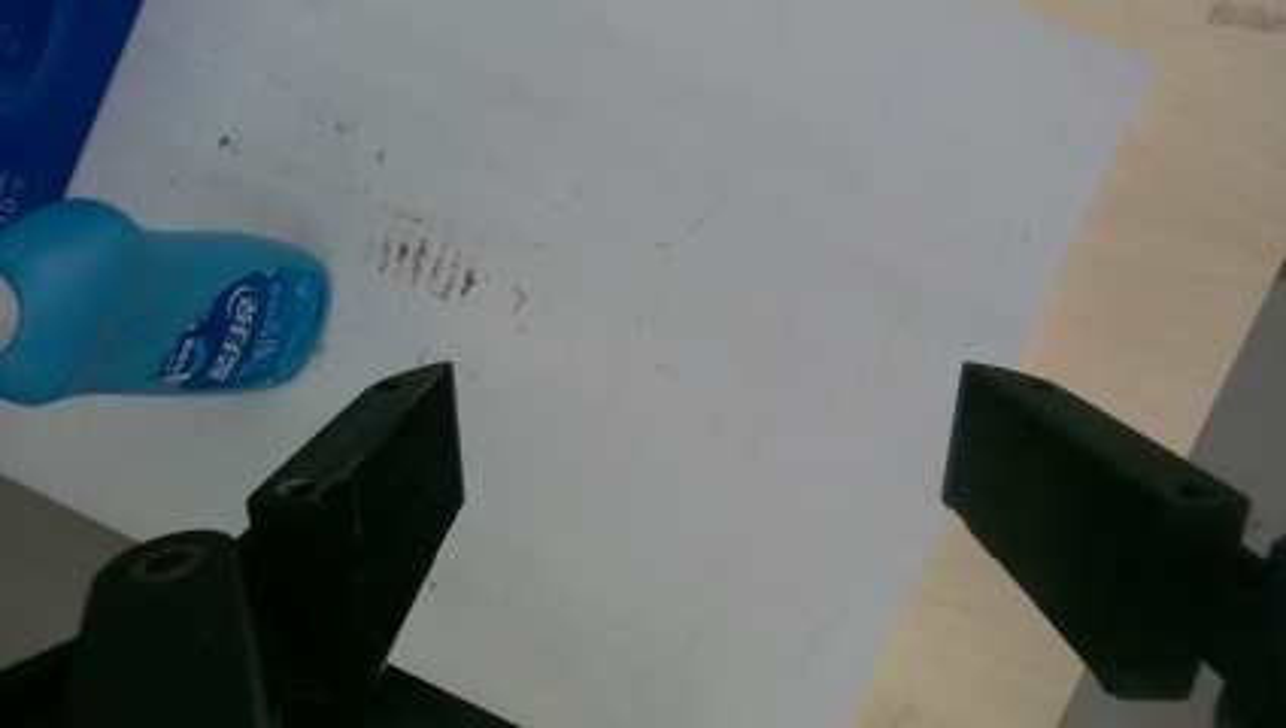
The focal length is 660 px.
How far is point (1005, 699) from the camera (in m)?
0.382
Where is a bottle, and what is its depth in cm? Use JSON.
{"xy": [144, 310], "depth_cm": 27.2}
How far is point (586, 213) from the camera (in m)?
0.390
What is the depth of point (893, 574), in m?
0.380
